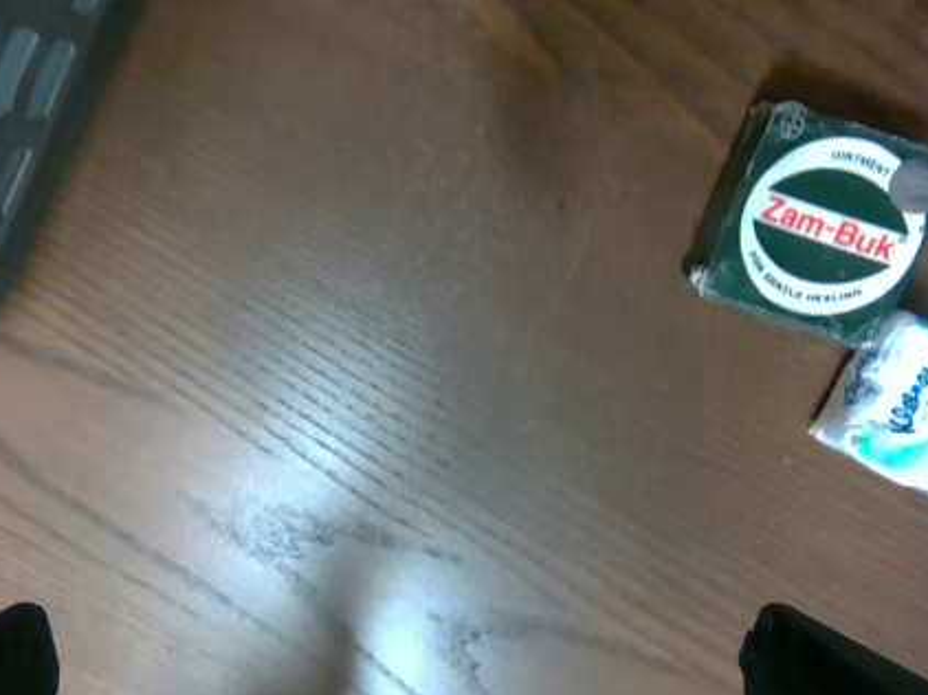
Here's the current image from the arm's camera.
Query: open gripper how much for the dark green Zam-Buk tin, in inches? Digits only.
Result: 2.6
